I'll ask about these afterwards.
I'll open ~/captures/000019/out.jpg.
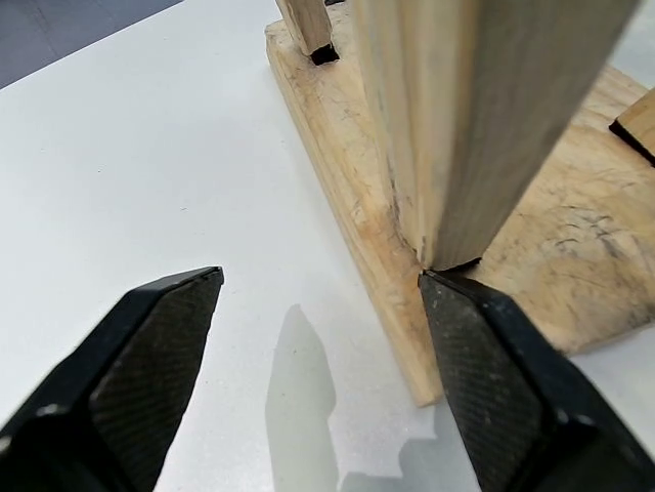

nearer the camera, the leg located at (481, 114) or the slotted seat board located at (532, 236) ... the leg
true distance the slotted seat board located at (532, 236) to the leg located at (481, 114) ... 73 mm
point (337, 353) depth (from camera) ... 121 mm
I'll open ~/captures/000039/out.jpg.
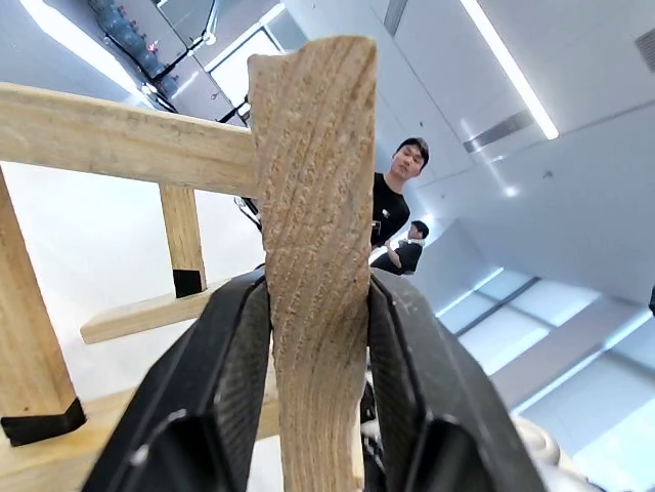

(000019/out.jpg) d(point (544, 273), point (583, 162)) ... 57 mm
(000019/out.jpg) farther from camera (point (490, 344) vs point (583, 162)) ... point (583, 162)
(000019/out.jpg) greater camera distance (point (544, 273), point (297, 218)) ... point (297, 218)
